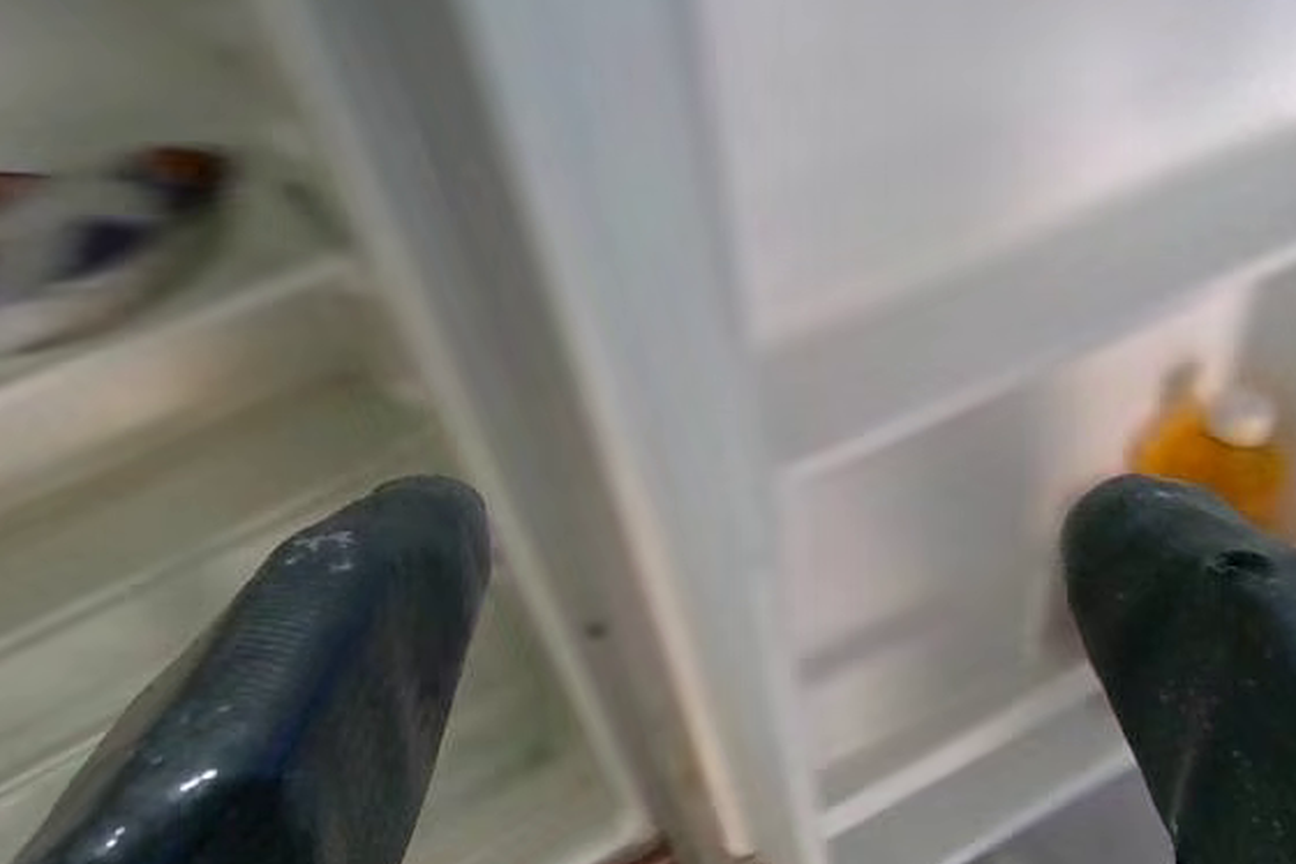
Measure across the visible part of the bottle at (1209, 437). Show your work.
Actual size ≈ 6.7 cm
Edge pixels: (1163, 416), (1283, 470)
Size in the image = sqrt((1283 - 1163)^2 + (470 - 416)^2) = 132 px
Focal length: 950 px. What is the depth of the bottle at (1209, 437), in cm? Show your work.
Depth = focal length * actual size / size in the image = 950 * 6.7 / 132 = 48.2 cm
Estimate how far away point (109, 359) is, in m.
0.36
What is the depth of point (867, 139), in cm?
30.9
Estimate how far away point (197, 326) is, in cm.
37.8
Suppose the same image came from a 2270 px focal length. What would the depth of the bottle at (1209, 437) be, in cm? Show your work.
Depth = focal length * actual size / size in the image = 2270 * 6.7 / 132 = 115.2 cm
